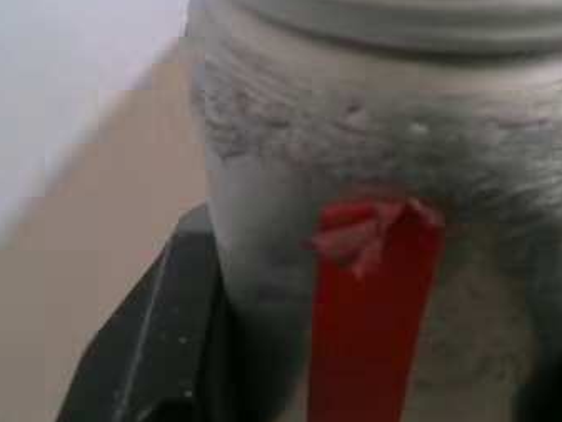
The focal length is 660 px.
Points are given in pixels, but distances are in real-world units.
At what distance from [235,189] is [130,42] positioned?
50.1 cm

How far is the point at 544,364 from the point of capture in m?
0.066

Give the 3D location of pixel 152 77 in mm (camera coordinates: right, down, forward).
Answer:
(-106, -111, 548)

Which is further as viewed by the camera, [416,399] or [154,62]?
[154,62]

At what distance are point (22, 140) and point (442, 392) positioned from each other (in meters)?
0.492

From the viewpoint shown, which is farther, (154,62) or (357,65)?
(154,62)

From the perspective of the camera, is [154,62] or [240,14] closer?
[240,14]

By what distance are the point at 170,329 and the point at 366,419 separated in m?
0.021

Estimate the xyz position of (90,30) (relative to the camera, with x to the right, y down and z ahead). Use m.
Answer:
(-0.147, -0.140, 0.511)

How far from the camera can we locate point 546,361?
6.6 cm

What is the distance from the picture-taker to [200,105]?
0.201ft

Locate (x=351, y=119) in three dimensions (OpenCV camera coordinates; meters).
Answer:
(0.006, -0.007, 0.053)

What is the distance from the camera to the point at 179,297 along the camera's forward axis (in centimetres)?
6.9

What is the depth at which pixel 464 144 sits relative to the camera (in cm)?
5.2

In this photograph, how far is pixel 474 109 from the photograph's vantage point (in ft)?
0.168

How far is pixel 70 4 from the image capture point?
1.635 feet

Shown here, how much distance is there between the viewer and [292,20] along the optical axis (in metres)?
0.052

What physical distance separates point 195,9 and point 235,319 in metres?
0.032

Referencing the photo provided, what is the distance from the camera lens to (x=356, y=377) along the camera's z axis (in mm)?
63

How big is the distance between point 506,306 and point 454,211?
0.037 ft

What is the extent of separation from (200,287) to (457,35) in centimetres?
3.7
